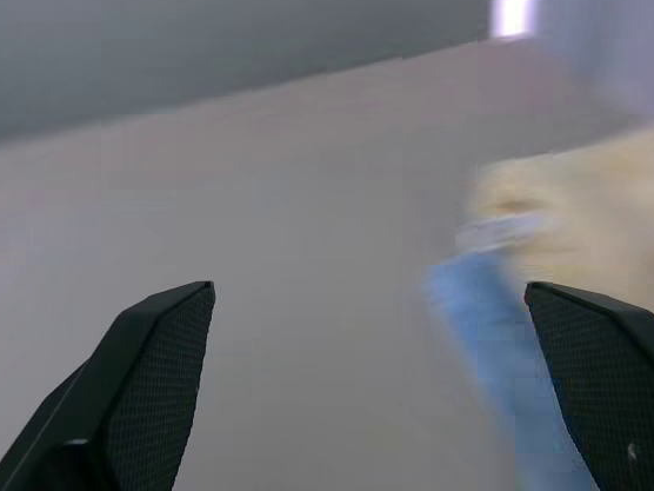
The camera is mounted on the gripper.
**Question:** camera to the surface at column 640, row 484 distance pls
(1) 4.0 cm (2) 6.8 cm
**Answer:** (2) 6.8 cm

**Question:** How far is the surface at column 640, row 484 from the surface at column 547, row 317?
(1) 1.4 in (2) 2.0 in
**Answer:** (1) 1.4 in

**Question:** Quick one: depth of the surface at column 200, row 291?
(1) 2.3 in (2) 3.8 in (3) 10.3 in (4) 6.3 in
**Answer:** (2) 3.8 in

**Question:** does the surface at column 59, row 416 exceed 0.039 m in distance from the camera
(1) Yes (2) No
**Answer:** (1) Yes

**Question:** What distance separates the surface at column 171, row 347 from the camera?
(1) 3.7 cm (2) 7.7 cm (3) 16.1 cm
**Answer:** (2) 7.7 cm

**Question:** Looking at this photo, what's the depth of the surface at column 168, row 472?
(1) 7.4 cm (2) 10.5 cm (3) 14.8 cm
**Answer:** (1) 7.4 cm

